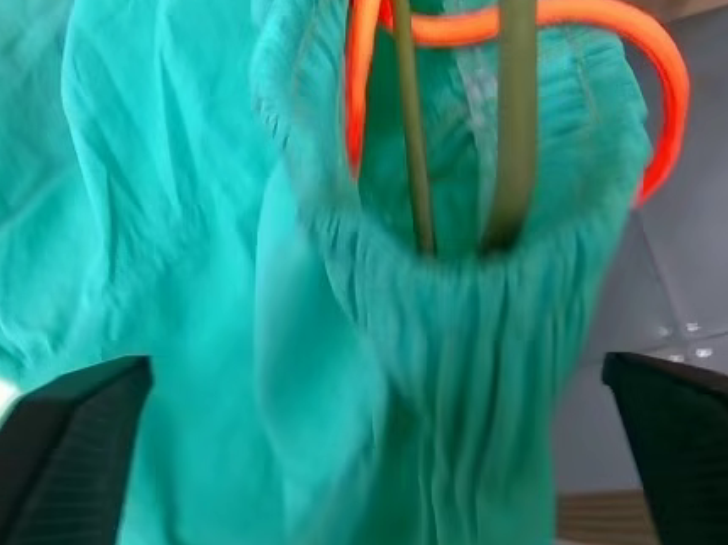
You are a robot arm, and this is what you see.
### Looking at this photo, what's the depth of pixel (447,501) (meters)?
0.089 m.

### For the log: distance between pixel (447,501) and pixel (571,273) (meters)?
0.034 m.

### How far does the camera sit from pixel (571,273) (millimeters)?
86 mm.

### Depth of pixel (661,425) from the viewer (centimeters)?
9.3 cm.

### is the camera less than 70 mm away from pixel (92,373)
No.

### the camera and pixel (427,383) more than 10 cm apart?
No.

